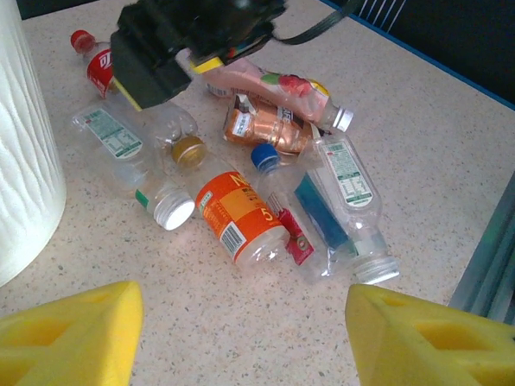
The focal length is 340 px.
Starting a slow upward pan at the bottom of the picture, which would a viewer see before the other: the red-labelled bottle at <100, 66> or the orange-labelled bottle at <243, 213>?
The orange-labelled bottle.
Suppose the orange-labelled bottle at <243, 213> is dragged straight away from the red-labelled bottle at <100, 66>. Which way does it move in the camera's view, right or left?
Right.
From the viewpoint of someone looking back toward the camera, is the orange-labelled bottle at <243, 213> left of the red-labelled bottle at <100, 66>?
Yes.
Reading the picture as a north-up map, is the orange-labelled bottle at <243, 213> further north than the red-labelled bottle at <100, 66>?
No.
